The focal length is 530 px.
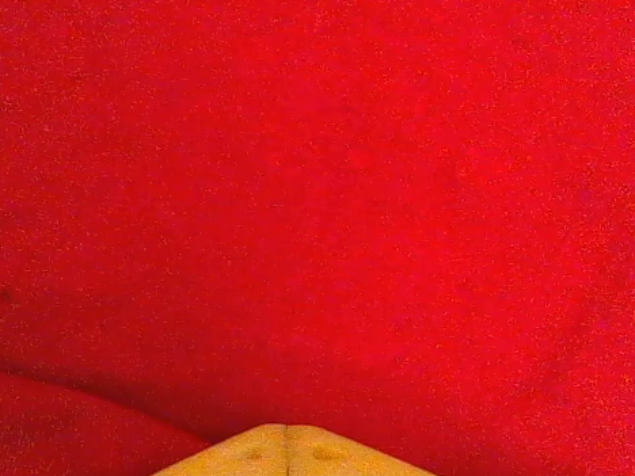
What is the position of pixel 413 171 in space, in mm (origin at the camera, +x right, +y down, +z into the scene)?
(20, -14, 115)

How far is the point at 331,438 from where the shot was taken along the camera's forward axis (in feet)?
0.269

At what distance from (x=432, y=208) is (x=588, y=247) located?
4.2 centimetres

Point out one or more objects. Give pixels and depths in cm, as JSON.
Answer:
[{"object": "red cloth", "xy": [292, 171], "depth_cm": 10.8}]

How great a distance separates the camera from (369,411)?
0.121m

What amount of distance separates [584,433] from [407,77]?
10.0 cm

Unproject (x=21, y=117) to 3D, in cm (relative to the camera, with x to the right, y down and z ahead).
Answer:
(-5.3, -2.1, 9.2)

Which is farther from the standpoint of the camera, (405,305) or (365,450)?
(405,305)

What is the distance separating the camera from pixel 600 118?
0.125 metres

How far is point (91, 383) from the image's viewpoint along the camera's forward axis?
102mm

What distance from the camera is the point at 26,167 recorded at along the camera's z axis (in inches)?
3.66

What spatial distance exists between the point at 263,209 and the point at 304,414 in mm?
46

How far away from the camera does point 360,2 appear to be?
0.348 feet

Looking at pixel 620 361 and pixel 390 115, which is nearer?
pixel 390 115

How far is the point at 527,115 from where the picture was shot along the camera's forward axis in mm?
120

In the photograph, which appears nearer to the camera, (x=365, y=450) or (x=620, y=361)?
(x=365, y=450)

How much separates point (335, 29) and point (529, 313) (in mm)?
79

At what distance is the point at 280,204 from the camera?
10.8cm
